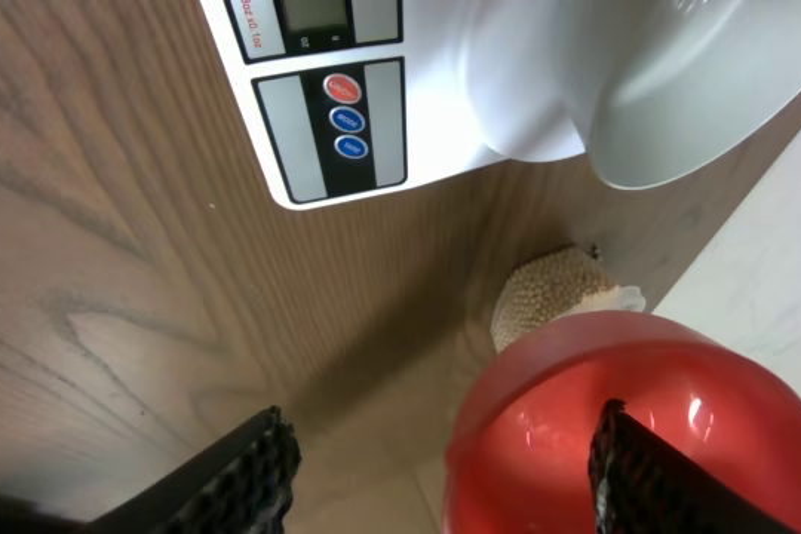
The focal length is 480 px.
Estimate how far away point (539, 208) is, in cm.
35.0
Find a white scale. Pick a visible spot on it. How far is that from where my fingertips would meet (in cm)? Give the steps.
Where the fingertips would meet: at (440, 438), depth ≈ 9.5 cm
White scale: at (399, 91), depth ≈ 19.1 cm
Forward = object depth - fingertip depth = 19.1 - 9.5 = 9.6 cm
Right of the fingertips ≈ -1.7 cm
Down from the fingertips ≈ -10.4 cm
Distance = sqrt(forward^2 + right^2 + down^2) = sqrt(9.6^2 + (-1.7)^2 + (-10.4)^2) = 14.3 cm
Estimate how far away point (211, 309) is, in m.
0.283
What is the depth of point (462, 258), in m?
0.360
